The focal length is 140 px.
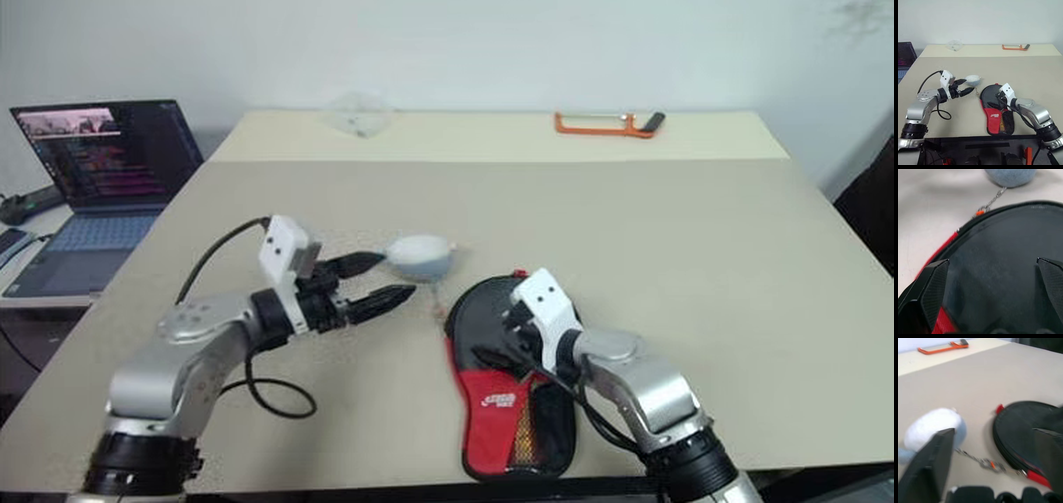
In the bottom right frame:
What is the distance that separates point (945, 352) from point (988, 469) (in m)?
0.552

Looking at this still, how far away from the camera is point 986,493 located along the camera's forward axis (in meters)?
0.056

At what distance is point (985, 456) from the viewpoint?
0.210m

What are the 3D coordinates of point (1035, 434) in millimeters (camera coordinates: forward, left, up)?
(103, -43, -11)

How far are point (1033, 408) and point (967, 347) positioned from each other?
1.639ft

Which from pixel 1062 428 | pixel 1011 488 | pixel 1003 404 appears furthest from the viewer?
pixel 1003 404

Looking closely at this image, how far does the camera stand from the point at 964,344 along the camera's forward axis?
632 millimetres

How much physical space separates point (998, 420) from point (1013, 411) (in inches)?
1.61

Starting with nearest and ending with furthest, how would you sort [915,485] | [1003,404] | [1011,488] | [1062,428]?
[915,485] < [1011,488] < [1062,428] < [1003,404]

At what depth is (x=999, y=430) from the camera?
23.1 cm

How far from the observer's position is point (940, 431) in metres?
0.091

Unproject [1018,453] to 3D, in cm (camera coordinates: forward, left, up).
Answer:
(19.5, -5.6, -4.8)

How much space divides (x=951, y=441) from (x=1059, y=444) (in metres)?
0.068

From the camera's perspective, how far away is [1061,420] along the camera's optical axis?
243mm

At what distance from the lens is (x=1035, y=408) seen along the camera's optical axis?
0.921ft

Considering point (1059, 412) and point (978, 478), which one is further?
point (1059, 412)

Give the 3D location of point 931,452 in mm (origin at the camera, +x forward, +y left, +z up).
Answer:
(69, 25, -16)

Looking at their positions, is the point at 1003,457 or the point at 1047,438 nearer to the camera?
the point at 1047,438

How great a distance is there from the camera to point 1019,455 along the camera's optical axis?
7.59 inches

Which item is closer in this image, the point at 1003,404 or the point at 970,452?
the point at 970,452

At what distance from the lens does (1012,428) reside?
0.777 feet

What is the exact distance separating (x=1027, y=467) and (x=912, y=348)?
2.159 ft

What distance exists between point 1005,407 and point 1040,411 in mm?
73
